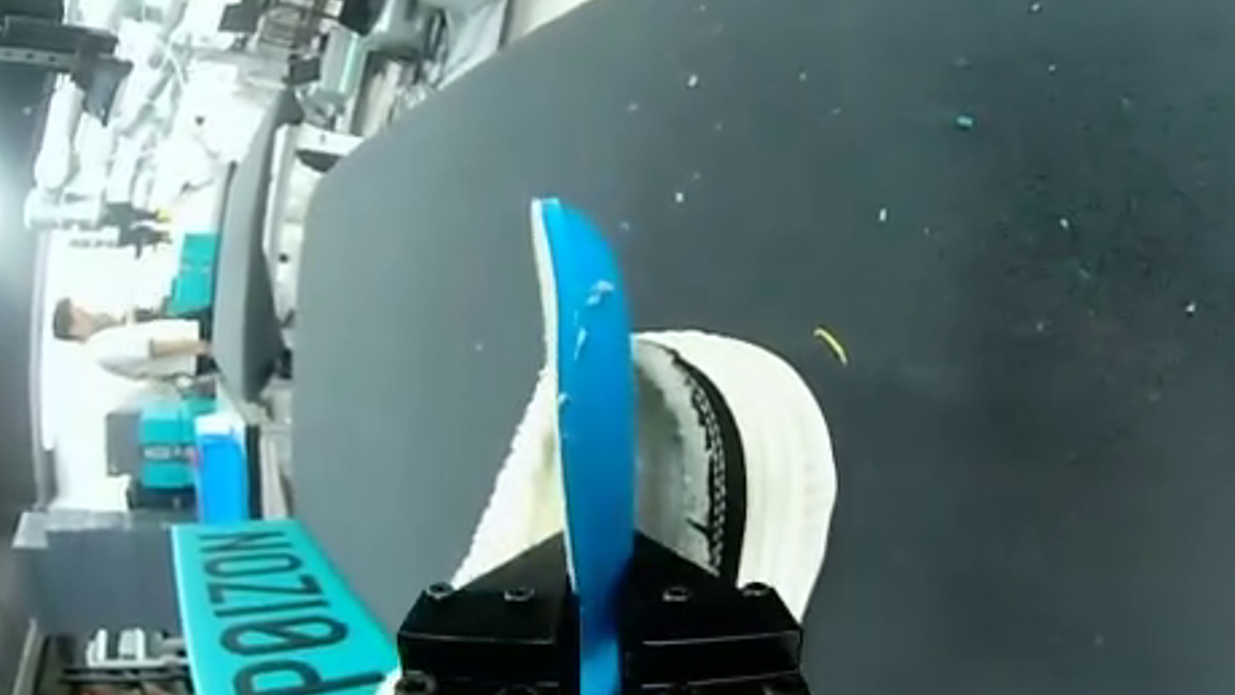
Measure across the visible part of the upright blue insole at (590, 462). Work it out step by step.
True span ≈ 1.3 cm
Endpoints: (561, 465), (636, 459)
Span in pixels = sqrt((636 - 561)^2 + (465 - 459)^2) = 75 px
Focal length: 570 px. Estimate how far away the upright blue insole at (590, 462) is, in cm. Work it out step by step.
Distance = focal length * true span / span in pixels = 570 * 1.3 / 75 = 9.9 cm
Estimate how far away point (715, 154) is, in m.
0.176
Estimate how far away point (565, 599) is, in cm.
8.7
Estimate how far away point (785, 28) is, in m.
0.156
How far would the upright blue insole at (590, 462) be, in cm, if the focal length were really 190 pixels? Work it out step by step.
Distance = focal length * true span / span in pixels = 190 * 1.3 / 75 = 3.3 cm
